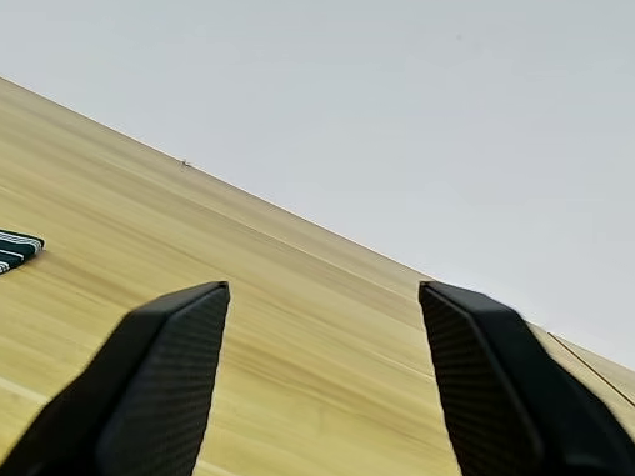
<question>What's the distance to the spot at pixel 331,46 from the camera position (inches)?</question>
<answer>24.2</answer>
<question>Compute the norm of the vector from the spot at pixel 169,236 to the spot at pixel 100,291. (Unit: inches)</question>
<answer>5.5</answer>
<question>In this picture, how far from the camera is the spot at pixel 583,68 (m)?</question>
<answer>0.601</answer>
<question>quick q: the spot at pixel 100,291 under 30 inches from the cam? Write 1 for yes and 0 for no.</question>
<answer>1</answer>
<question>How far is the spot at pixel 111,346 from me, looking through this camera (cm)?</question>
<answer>6.5</answer>
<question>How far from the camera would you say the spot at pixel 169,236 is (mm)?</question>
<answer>408</answer>
